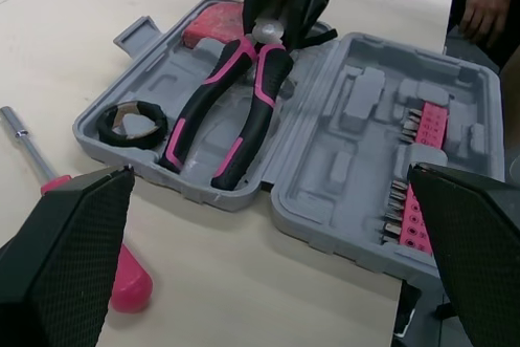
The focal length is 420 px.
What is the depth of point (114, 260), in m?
0.090
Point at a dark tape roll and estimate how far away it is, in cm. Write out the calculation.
Location: (110, 120)
Edges: (96, 124), (166, 124)
Size in the image = 166 - 96 = 70 px
Actual size ~ 4.4 cm
Distance = focal length * actual size / size in the image = 420 * 4.4 / 70 = 26.4 cm
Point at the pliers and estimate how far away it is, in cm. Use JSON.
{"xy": [245, 51], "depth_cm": 27.0}
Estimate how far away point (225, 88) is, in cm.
26.8
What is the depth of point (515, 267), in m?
0.065
